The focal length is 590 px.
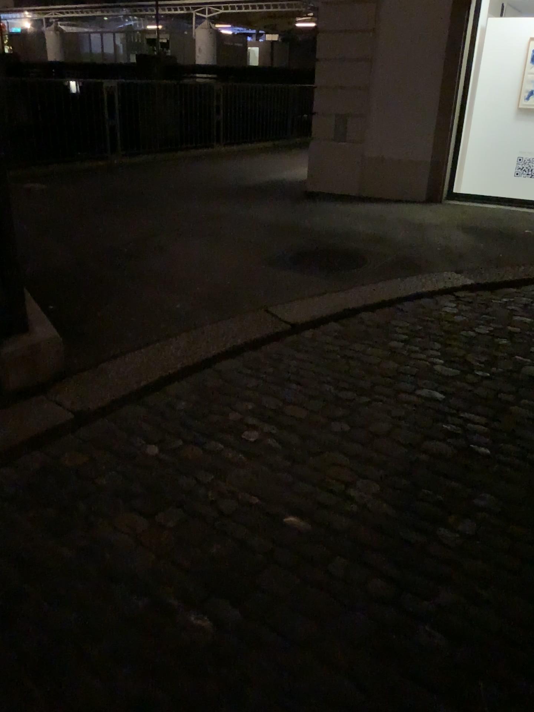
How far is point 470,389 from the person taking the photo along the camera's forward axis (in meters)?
2.78

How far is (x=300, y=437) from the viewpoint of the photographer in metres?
2.44

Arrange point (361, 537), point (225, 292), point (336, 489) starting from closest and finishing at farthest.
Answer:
point (361, 537), point (336, 489), point (225, 292)

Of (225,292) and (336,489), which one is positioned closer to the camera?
(336,489)

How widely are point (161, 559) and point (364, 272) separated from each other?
3020 millimetres

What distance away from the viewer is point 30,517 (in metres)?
1.99

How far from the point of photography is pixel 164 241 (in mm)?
4809

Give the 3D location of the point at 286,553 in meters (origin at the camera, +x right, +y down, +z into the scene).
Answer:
(0.06, 0.63, 1.82)

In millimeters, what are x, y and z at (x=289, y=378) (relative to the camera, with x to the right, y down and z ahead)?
(116, 149, 2926)

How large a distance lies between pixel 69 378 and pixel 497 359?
85.1 inches

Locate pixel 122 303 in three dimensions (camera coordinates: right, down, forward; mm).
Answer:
(-883, -277, 3633)

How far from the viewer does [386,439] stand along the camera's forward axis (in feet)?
7.87

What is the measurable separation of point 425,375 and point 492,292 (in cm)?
146

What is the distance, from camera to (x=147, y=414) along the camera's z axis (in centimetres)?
262

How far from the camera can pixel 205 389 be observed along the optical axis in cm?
284

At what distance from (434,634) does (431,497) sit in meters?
0.58

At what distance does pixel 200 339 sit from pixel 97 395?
2.49 feet

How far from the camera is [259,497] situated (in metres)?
2.08

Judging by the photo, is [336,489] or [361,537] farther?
[336,489]

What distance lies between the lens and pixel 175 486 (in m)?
2.15

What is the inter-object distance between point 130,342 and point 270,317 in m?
0.87

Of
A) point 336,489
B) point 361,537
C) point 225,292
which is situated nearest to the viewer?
point 361,537
